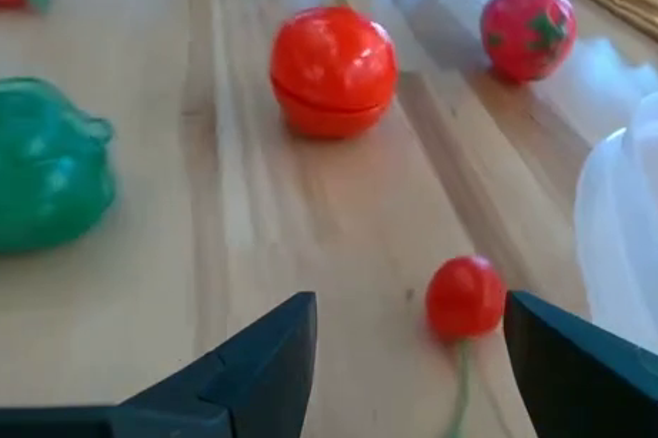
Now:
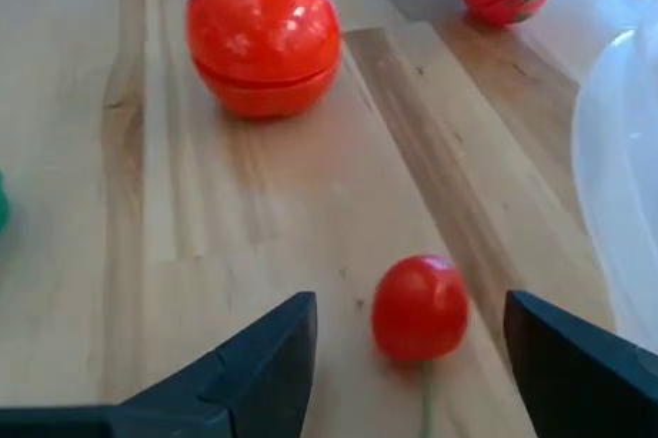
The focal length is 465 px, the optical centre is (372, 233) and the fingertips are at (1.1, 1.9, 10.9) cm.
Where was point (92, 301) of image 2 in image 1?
[184, 274]
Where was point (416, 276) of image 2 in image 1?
[464, 271]
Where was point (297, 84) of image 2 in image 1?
[357, 113]
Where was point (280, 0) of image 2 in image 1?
[351, 42]
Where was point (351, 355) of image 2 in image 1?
[401, 333]
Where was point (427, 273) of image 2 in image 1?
[474, 269]
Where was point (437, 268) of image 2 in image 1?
[482, 266]
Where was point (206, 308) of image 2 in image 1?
[281, 286]
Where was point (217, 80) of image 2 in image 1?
[293, 101]
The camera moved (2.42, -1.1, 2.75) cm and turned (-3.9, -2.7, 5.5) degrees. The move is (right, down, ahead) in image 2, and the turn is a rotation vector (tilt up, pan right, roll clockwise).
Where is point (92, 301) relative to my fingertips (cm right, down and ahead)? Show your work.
Match in image 1: (184, 274)
Lens distortion: small
Without the rotation = (184, 274) rotated by (3.9, 2.7, -5.5) degrees = (213, 258)
Disparity in x = 213 − 92 = 121 px
Pixels from centre = 213 − 372 = -159 px
Depth = (focal length × move right − pixels from centre × move ahead) / disparity = (465 × 2.42 − (-159) × 2.75) / 121 = (1125.3 − (-437.25)) / 121 = 1562.55 / 121 = 12.9 cm
Right of the camera = (x − centre x) × depth / focal length = (92 − 372) × 12.9 / 465 = -7.8 cm
Down from the camera = (y − centre y) × depth / focal length = (301 − 233) × 12.9 / 465 = 1.9 cm
From the fingertips = (right, down, depth) − fingertips = (-7.8, 1.9, 12.9) − (1.1, 1.9, 10.9) = (-8.9, 0.0, 2.0) cm
Would the fingertips close on that exact spot? no
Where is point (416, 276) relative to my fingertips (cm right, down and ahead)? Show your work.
Match in image 1: (464, 271)
Lens distortion: small
Without the rotation = (464, 271) rotated by (3.9, 2.7, -5.5) degrees = (488, 229)
Disparity in x = 488 − 416 = 72 px
Pixels from centre = 488 − 372 = 116 px
Depth = (focal length × move right − pixels from centre × move ahead) / disparity = (465 × 2.42 − 116 × 2.75) / 72 = (1125.3 − 319) / 72 = 806.3 / 72 = 11.2 cm
Right of the camera = (x − centre x) × depth / focal length = (416 − 372) × 11.2 / 465 = 1.1 cm
Down from the camera = (y − centre y) × depth / focal length = (276 − 233) × 11.2 / 465 = 1.0 cm
From the fingertips = (right, down, depth) − fingertips = (1.1, 1.0, 11.2) − (1.1, 1.9, 10.9) = (0.0, -0.9, 0.3) cm
Would the fingertips close on that exact spot? maybe
